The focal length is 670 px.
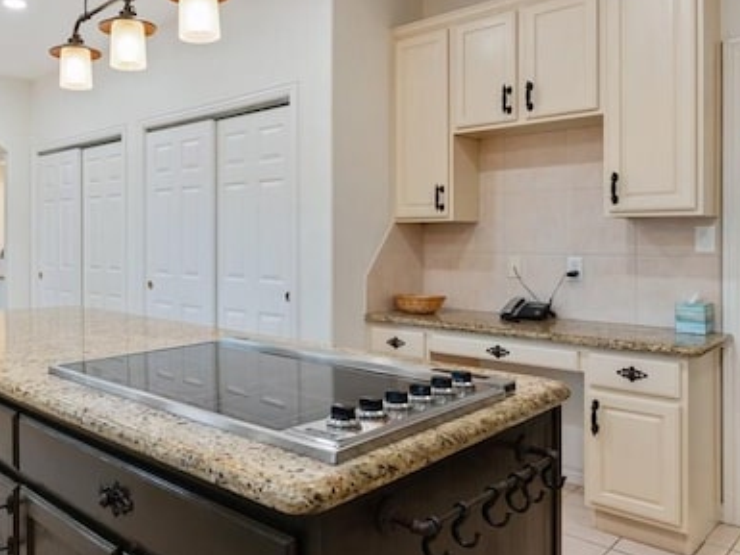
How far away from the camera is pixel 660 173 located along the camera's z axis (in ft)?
9.99

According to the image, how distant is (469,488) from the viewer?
1345 millimetres

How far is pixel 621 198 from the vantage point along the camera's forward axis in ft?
10.3

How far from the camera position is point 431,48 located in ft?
11.9

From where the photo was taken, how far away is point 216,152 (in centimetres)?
401

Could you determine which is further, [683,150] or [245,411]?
[683,150]

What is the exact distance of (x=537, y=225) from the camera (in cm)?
370

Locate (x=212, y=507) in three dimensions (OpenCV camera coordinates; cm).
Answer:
(-26, 38, 108)

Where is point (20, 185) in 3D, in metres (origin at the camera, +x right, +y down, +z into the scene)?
(-3.15, -0.83, 5.59)

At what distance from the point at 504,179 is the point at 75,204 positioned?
11.2 ft

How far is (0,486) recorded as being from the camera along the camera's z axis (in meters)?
1.58

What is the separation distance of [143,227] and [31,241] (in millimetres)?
1848

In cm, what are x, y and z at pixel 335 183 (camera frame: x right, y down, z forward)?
(-19, -49, 344)

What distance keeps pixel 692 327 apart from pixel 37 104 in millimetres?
5287

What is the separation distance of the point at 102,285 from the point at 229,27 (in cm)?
225

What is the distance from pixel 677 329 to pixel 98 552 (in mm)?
2690

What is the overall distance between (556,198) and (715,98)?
84 cm

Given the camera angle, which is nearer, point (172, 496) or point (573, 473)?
point (172, 496)

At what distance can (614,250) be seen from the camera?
137 inches

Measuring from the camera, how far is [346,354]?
1874 mm

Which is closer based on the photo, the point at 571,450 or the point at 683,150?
the point at 683,150

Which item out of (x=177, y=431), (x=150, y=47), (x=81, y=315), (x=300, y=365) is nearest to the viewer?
(x=177, y=431)

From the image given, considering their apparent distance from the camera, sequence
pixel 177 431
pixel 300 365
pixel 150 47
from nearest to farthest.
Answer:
pixel 177 431, pixel 300 365, pixel 150 47
